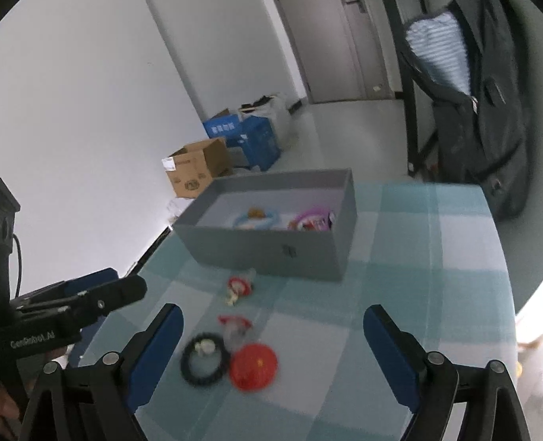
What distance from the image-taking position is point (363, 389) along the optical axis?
0.421ft

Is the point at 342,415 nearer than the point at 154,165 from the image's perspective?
Yes

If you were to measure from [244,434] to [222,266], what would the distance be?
18.0 centimetres

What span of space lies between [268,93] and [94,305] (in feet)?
6.766

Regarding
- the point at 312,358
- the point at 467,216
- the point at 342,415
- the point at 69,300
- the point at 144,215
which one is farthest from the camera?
the point at 144,215

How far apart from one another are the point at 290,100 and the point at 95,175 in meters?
1.903

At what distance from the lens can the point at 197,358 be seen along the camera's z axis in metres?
0.187

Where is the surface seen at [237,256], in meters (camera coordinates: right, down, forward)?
(-0.034, 0.035, 0.241)

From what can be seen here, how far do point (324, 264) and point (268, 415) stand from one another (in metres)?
0.130

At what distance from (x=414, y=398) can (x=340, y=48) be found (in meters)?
2.484

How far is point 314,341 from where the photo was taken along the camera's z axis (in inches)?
6.80

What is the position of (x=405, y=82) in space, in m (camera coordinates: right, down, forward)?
(0.479, -0.511, 0.686)

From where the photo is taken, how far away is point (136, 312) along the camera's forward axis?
253 mm

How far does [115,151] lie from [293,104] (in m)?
1.830

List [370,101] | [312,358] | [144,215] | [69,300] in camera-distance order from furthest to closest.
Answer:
[370,101]
[144,215]
[312,358]
[69,300]

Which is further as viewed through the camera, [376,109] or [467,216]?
[376,109]

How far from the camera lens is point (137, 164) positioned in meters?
0.971

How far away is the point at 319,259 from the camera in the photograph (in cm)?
19.7

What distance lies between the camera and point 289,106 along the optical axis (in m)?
2.173

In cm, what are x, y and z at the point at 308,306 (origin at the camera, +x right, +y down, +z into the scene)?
(3.2, 7.4, 20.0)

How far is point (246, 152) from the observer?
1283 millimetres

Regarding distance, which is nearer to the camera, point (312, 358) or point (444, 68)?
point (312, 358)

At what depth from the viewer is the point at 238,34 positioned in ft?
4.687
